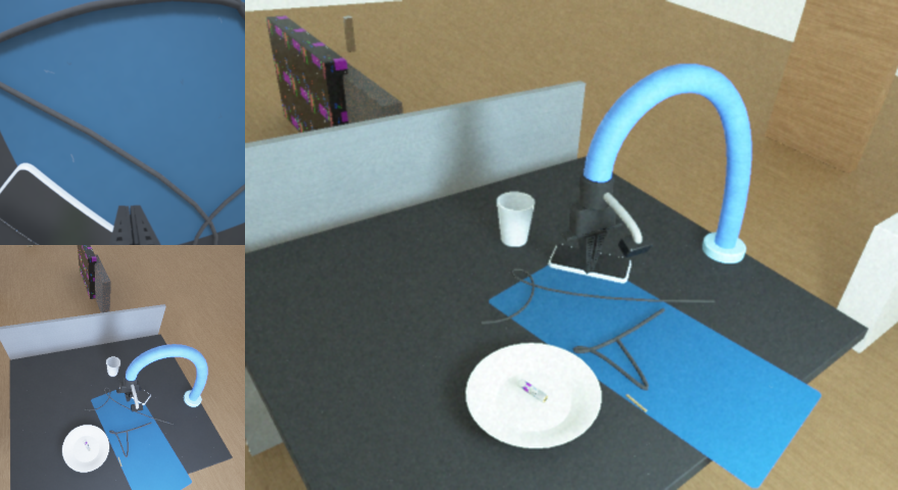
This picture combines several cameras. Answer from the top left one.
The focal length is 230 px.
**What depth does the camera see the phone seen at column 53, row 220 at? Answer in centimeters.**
18.8 cm

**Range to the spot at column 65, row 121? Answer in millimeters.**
163 mm

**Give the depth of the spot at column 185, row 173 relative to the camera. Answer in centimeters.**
18.4 cm

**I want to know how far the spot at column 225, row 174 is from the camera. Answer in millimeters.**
186 mm

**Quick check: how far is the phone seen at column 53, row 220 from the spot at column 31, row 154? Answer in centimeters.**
6.5 cm

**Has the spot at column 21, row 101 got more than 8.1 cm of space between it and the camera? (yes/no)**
yes

